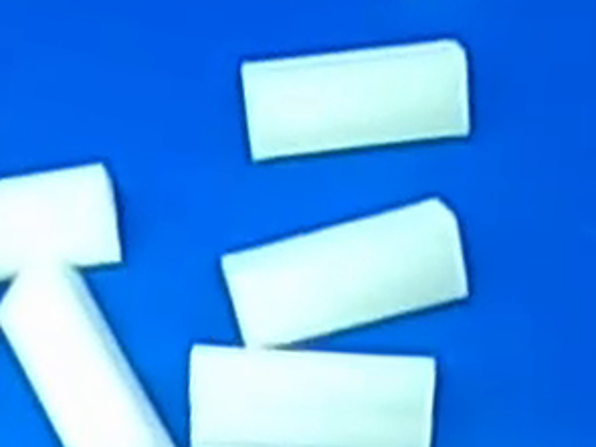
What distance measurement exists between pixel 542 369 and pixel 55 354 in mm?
94

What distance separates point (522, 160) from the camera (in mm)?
321

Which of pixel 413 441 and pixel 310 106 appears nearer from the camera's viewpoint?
pixel 413 441

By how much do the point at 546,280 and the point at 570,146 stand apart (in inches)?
1.22

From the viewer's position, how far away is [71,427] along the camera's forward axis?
0.296 metres

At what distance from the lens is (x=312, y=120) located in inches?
12.65

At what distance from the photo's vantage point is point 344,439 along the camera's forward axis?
293mm

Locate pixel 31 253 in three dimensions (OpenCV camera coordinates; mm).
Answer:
(-52, 6, 303)

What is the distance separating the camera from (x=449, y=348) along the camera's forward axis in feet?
0.993

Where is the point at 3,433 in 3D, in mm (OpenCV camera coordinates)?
(-57, 41, 300)

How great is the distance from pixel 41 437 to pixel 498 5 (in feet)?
0.438

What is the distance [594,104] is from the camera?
0.324m

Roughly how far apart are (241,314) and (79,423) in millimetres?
37

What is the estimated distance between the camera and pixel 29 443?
29.8cm

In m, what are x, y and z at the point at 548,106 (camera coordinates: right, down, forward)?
(0.052, -0.024, 0.325)

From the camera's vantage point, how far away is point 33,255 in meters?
0.303

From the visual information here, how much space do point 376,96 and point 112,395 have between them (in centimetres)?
8.2

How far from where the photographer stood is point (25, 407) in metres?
0.302

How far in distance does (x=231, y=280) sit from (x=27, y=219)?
0.136 feet

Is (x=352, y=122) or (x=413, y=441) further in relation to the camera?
(x=352, y=122)
